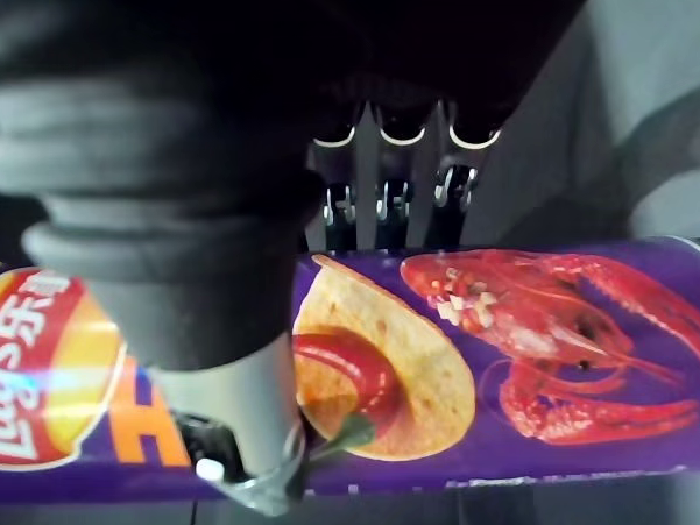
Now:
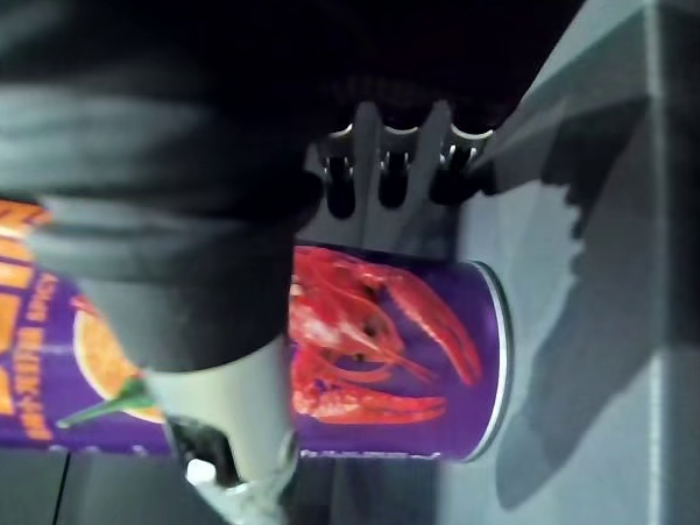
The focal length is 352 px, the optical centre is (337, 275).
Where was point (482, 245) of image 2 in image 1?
[678, 222]
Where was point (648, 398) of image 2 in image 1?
out of view
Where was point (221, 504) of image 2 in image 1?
on the gripper
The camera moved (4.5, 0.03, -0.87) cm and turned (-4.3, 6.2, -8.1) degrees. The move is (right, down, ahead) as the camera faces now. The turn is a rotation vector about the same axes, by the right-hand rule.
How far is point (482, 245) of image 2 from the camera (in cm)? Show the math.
Match in image 1: (678, 222)
Lens distortion: small
Corrected for the turn = (678, 222) rotated by (4.3, -6.2, 8.1) degrees = (619, 243)
Parallax in x = 619 − 482 = 137 px
Pixels from centre = 619 − 337 = 282 px
Depth = (focal length × move right − pixels from centre × move ahead) ÷ parallax = (352 × 4.5 − 282 × (-0.87)) ÷ 137 = (1584 − (-245.34)) ÷ 137 = 1829.34 ÷ 137 = 13.4 cm
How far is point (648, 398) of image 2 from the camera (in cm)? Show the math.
Match in image 1: out of view, so can't triangulate
Estimated depth ≈ 6.5 cm
